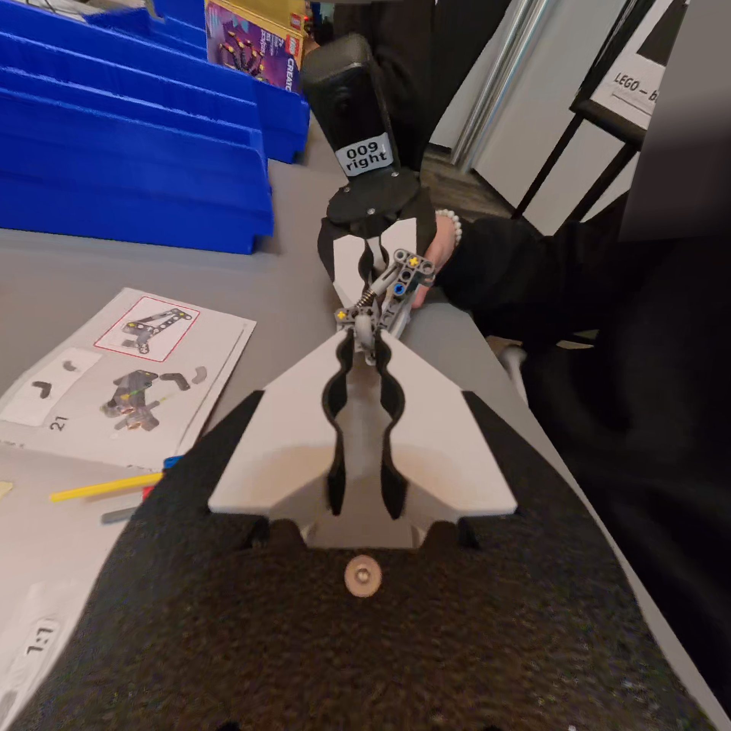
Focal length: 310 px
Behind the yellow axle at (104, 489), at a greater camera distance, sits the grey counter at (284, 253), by 19.6 cm.
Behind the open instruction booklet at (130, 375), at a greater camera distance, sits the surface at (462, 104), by 307.5 cm.
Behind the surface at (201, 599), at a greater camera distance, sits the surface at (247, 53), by 43.1 cm.
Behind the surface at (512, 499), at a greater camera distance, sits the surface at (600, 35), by 217.7 cm.
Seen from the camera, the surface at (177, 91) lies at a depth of 34.3 cm.
